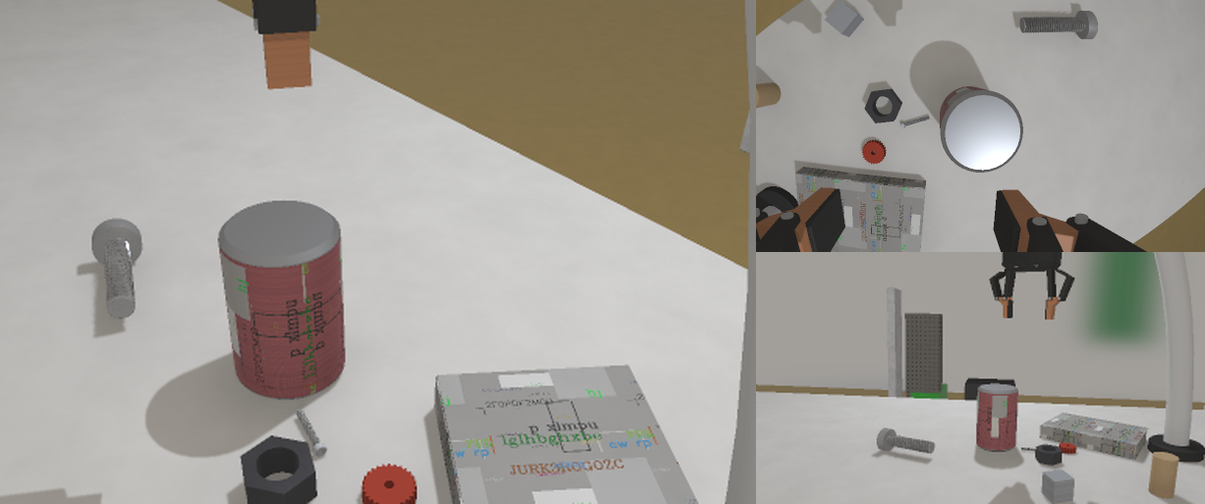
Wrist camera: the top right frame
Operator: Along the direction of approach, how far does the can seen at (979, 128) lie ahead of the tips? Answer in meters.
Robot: 0.123 m.
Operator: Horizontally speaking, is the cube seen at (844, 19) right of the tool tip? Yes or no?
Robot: no
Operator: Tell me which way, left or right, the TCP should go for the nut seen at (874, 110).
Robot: Left, no doubt.
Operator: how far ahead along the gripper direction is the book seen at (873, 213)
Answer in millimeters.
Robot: 207 mm forward.
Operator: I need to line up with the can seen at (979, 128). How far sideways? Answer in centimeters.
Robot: 4.3 cm right, more or less.
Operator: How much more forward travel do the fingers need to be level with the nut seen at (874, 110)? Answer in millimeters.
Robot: Roughly 218 mm.
